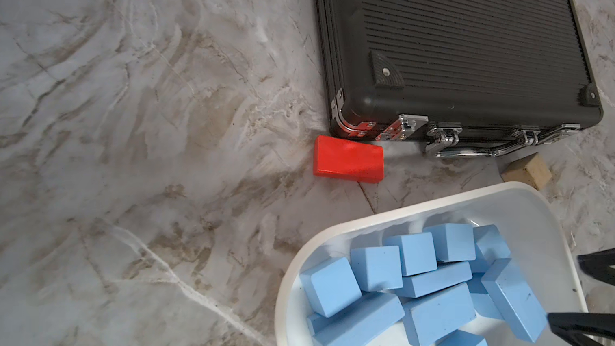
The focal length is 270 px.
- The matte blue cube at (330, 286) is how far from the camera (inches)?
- 7.4 in
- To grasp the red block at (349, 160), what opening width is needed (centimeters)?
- 3.1 cm
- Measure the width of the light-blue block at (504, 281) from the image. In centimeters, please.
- 3.2 cm
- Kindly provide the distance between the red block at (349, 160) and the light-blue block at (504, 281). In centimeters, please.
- 15.9 cm
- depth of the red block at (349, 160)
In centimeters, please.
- 22.9 cm
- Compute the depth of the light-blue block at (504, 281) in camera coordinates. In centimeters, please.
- 22.7 cm
